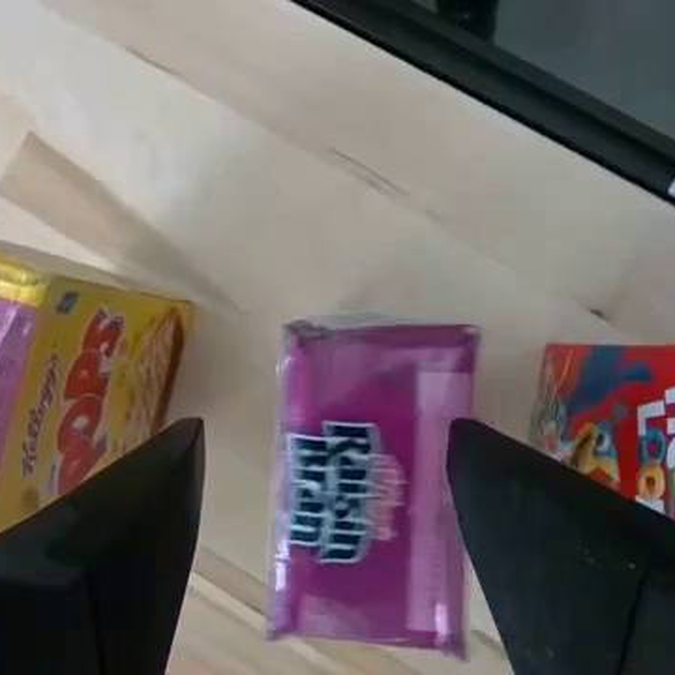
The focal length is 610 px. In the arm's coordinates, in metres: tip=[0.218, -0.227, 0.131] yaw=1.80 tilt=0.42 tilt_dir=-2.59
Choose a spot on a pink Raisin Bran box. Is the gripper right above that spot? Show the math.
Pink Raisin Bran box: at (370, 559)
Spot straight below the gripper: (342, 434)
Error right in the image: about 0.006 m
Error up in the image: about -0.027 m
Image right, in the arm's axes = (cos(yaw), sin(yaw)) = (cos(1.80), sin(1.80)) = (-0.227, 0.974)
Image up, in the arm's axes = (-sin(yaw), cos(yaw)) = (-0.974, -0.227)
Move = error right * image right + error up * image up = 0.006 * (-0.227, 0.974) + (-0.027) * (-0.974, -0.227) = (0.025, 0.012) m
Goal = tip + move = (0.218, -0.227) + (0.025, 0.012) = (0.243, -0.215) m
Distance to move = sqrt(0.025^2 + 0.012^2) = 0.028 m
Lined up (within 0.02 m)? 0.028 >= 0.02, so no
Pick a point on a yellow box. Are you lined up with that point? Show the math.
Yellow box: at (23, 355)
Spot straight below the gripper: (342, 434)
Error right in the image: about -0.074 m
Error up in the image: about 0.018 m
Image right, in the arm's axes = (cos(yaw), sin(yaw)) = (cos(1.80), sin(1.80)) = (-0.227, 0.974)
Image up, in the arm's axes = (-sin(yaw), cos(yaw)) = (-0.974, -0.227)
Move = error right * image right + error up * image up = -0.074 * (-0.227, 0.974) + 0.018 * (-0.974, -0.227) = (-0.001, -0.076) m
Goal = tip + move = (0.218, -0.227) + (-0.001, -0.076) = (0.217, -0.303) m
Distance to move = sqrt((-0.001)^2 + (-0.076)^2) = 0.076 m
Lined up (within 0.02 m)? 0.076 >= 0.02, so no
